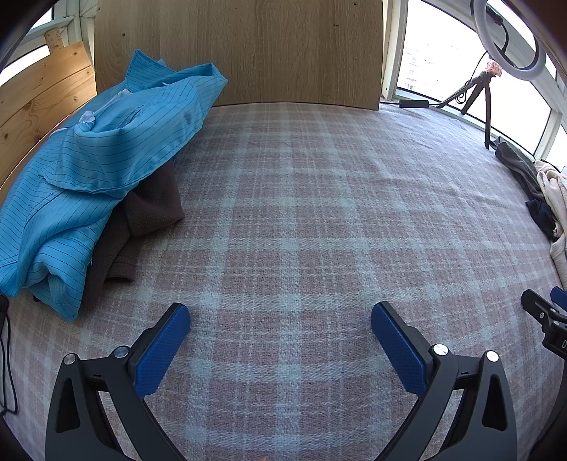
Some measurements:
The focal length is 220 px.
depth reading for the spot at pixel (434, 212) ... 17.6 cm
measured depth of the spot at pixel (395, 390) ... 8.9 cm
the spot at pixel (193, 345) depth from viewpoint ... 10.7 cm
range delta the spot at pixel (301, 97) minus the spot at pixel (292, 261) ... 19.3 cm
